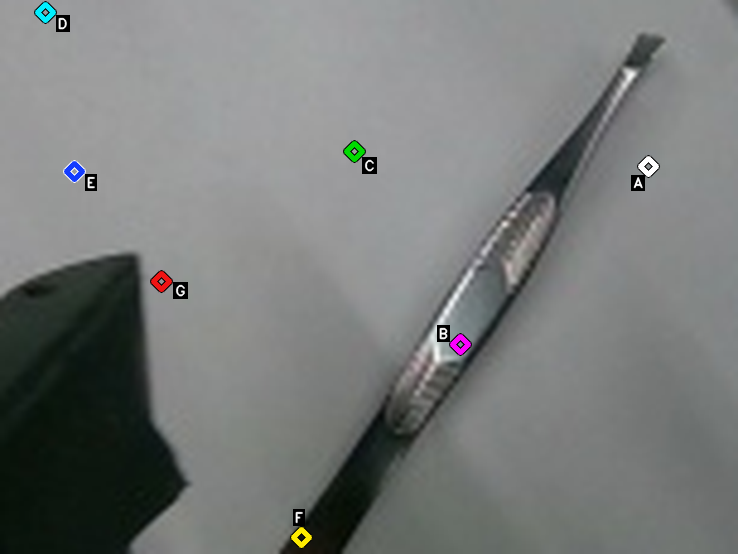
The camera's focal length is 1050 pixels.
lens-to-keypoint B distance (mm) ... 130
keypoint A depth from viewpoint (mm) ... 131
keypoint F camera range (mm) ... 130
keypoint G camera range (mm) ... 135
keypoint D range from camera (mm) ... 139
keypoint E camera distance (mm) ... 137
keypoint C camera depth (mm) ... 134
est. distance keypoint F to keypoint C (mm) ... 48
